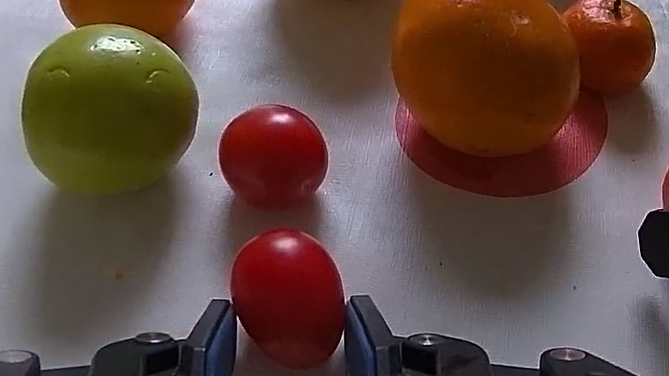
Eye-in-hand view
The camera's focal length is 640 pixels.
For my lab report, what is the width of the green apple seen at column 110, row 100? I need it in mm. Number only. -> 55
What's the range from the camera to the green apple seen at column 110, row 100? I need it in mm. Number only. -> 180
depth from camera for the small red tomato seen at column 285, row 278
I need it in mm. Number only. -> 150
